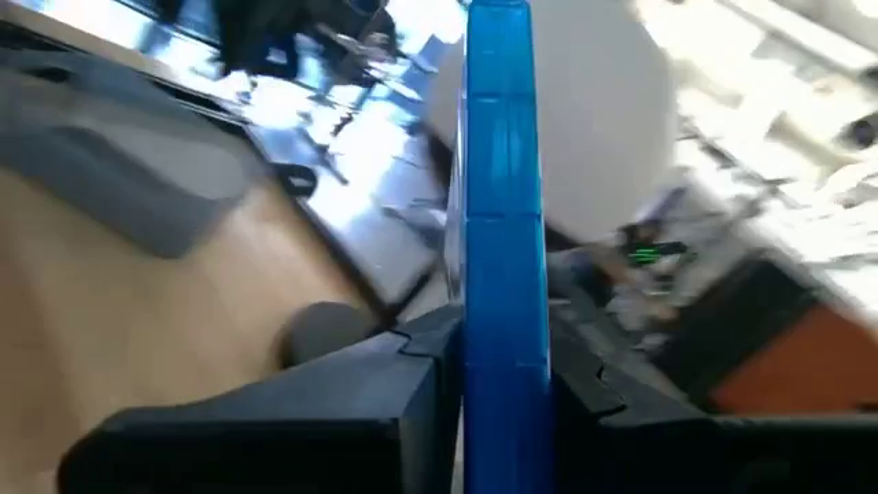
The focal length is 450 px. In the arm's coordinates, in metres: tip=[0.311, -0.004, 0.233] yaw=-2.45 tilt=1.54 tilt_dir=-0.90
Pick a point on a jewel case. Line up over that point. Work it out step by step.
Jewel case: at (497, 206)
Going straight down, the gripper lands: below the image
Offset right in the image: about -0.022 m
Offset up in the image: about -0.017 m (measured in the arm's xy plane; from this camera angle, the point appears above the landing spot)
Image right, in the arm's axes = (cos(yaw), sin(yaw)) = (cos(-2.45), sin(-2.45)) = (-0.770, -0.638)
Image up, in the arm's axes = (-sin(yaw), cos(yaw)) = (0.638, -0.770)
Move = offset right * image right + offset up * image up = -0.022 * (-0.770, -0.638) + (-0.017) * (0.638, -0.770) = (0.006, 0.027) m
Target = tip + move = (0.311, -0.004) + (0.006, 0.027) = (0.317, 0.023) m
Distance to move = sqrt(0.006^2 + 0.027^2) = 0.028 m
Already lined up (within 0.02 m)? 0.028 >= 0.02, so no
